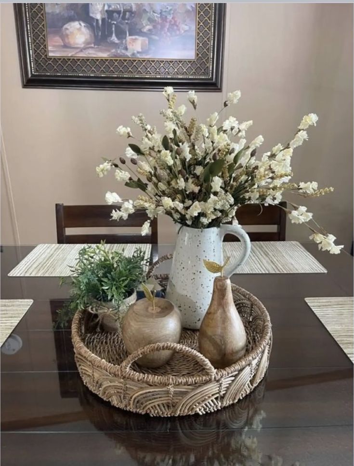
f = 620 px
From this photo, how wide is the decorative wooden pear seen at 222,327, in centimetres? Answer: 8.8
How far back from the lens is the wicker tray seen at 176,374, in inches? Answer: 49.7
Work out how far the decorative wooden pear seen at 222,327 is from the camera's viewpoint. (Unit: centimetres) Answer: 122.3
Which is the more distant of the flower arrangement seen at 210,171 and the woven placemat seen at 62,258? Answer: woven placemat
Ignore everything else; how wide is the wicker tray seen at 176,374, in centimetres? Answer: 36.4
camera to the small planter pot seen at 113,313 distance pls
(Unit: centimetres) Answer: 137.0
